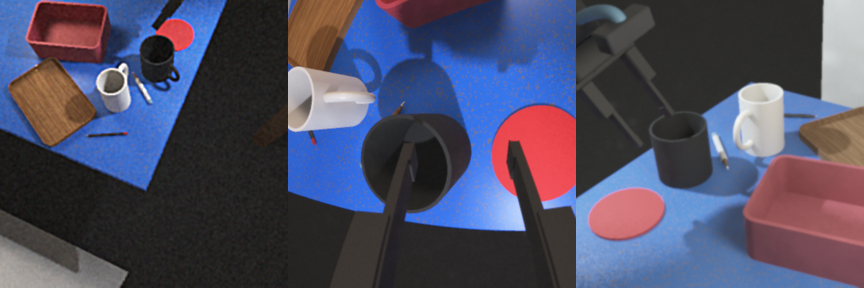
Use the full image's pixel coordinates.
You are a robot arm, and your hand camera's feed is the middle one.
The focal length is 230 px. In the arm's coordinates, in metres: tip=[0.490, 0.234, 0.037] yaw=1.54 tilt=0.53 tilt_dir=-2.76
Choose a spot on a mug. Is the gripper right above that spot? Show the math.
Mug: pixel (428, 155)
Spot straight below the gripper: (484, 135)
Gap right in the picture ≈ -0.061 m
Gap up in the picture ≈ -0.022 m
Picture right, in the arm's axes = (cos(yaw), sin(yaw)) = (cos(1.54), sin(1.54)) = (0.031, 1.000)
Picture up, in the arm's axes = (-sin(yaw), cos(yaw)) = (-1.000, 0.031)
Move = gap right × picture right + gap up × picture up = -0.061 × (0.031, 1.000) + (-0.022) × (-1.000, 0.031) = (0.020, -0.062) m
New position = tip + move = (0.490, 0.234) + (0.020, -0.062) = (0.510, 0.172) m
Length of the move = √(0.020² + (-0.062)²) = 0.065 m
Lined up (within 0.02 m)? 0.065 ≥ 0.02, so no
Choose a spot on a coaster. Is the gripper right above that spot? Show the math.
Coaster: pixel (543, 149)
Spot straight below the gripper: (484, 135)
Gap right in the picture ≈ 0.061 m
Gap up in the picture ≈ -0.015 m
Picture right, in the arm's axes = (cos(yaw), sin(yaw)) = (cos(1.54), sin(1.54)) = (0.031, 1.000)
Picture up, in the arm's axes = (-sin(yaw), cos(yaw)) = (-1.000, 0.031)
Move = gap right × picture right + gap up × picture up = 0.061 × (0.031, 1.000) + (-0.015) × (-1.000, 0.031) = (0.017, 0.061) m
New position = tip + move = (0.490, 0.234) + (0.017, 0.061) = (0.507, 0.295) m
Length of the move = √(0.017² + 0.061²) = 0.063 m
Lined up (within 0.02 m)? 0.063 ≥ 0.02, so no
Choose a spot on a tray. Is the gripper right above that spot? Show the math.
Tray: pixel (327, 7)
Spot straight below the gripper: (484, 135)
Gap right in the picture ≈ -0.233 m
Gap up in the picture ≈ 0.189 m
Picture right, in the arm's axes = (cos(yaw), sin(yaw)) = (cos(1.54), sin(1.54)) = (0.031, 1.000)
Picture up, in the arm's axes = (-sin(yaw), cos(yaw)) = (-1.000, 0.031)
Move = gap right × picture right + gap up × picture up = -0.233 × (0.031, 1.000) + 0.189 × (-1.000, 0.031) = (-0.196, -0.227) m
New position = tip + move = (0.490, 0.234) + (-0.196, -0.227) = (0.294, 0.007) m
Length of the move = √((-0.196)² + (-0.227)²) = 0.300 m
Lined up (within 0.02 m)? 0.300 ≥ 0.02, so no
